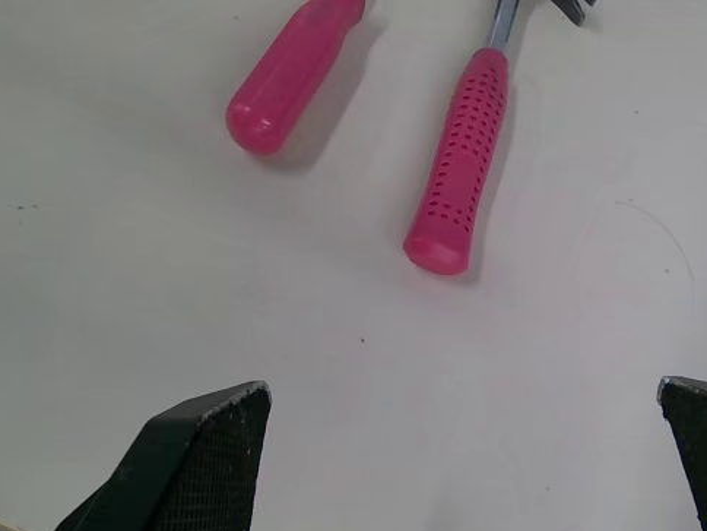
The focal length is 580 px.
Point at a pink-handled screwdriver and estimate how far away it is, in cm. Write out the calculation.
Position in the image: (265, 108)
Endpoints: (267, 51), (319, 84)
Span in the image = √((319 − 267)² + (84 − 51)²) = 62 px
Actual span ≈ 2.1 cm
Depth = focal length × actual span / span in the image = 580 × 2.1 / 62 = 19.6 cm
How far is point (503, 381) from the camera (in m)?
0.20
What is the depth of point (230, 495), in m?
0.08
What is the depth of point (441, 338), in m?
0.20
